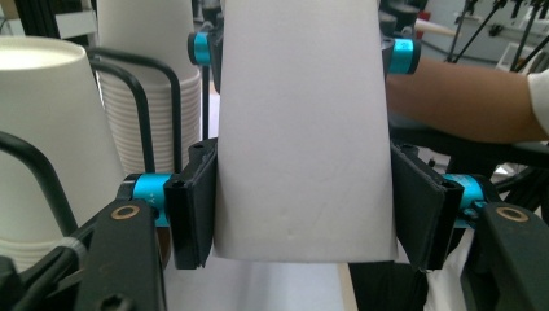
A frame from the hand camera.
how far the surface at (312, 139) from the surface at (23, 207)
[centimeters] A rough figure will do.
Taking depth into account, the surface at (312, 139) and the surface at (23, 207) are 14 centimeters apart.

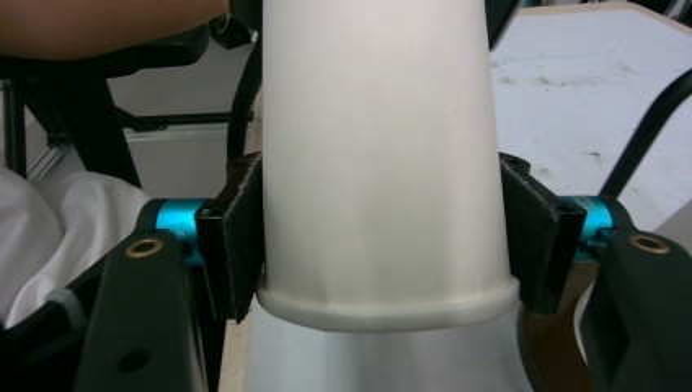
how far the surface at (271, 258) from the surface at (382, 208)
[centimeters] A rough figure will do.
Taking depth into account, the surface at (271, 258) and the surface at (382, 208) are 3 centimeters apart.

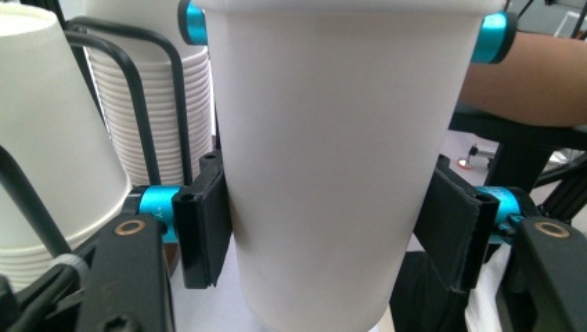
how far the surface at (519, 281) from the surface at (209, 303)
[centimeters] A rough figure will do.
Taking depth into account, the surface at (519, 281) and the surface at (209, 303) are 16 centimeters apart.

